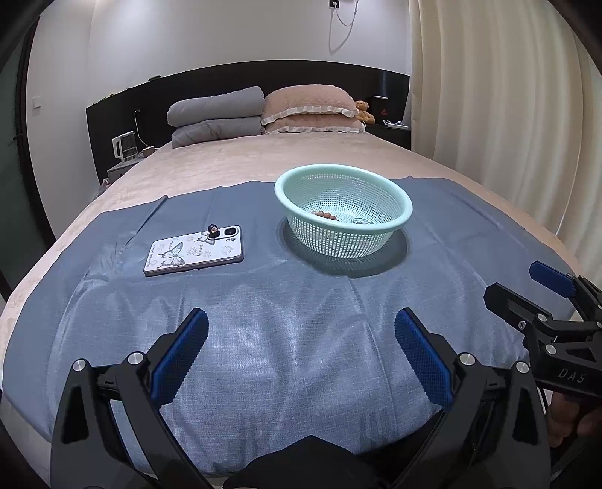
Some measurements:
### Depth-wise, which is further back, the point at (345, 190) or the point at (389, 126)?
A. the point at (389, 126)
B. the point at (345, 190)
A.

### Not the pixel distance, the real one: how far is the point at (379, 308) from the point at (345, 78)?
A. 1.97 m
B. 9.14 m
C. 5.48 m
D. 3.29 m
A.

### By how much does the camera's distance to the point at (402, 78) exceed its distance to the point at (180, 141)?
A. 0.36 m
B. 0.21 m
A.

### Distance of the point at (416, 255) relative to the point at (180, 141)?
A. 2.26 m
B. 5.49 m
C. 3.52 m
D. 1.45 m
D.

